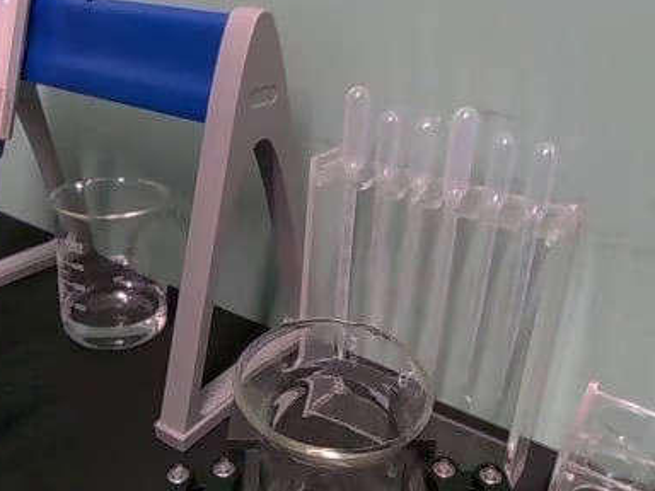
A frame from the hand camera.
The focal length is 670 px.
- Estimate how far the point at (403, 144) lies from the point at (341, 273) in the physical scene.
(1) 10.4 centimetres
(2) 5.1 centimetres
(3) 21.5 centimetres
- 1
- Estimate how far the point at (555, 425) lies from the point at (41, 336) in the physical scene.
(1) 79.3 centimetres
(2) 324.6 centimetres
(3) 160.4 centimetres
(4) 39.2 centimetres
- 4
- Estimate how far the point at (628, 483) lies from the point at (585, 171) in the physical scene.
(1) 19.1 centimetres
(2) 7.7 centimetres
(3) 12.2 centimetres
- 1
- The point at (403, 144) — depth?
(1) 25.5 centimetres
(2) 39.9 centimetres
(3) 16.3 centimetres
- 2
